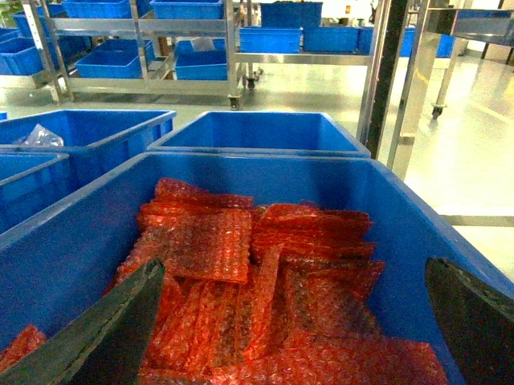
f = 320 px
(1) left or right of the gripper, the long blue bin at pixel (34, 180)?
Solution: left
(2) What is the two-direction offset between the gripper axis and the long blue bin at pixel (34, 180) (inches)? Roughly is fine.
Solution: 12 in left, 4 in down
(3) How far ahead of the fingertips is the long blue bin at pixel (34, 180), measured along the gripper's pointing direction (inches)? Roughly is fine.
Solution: 11 in
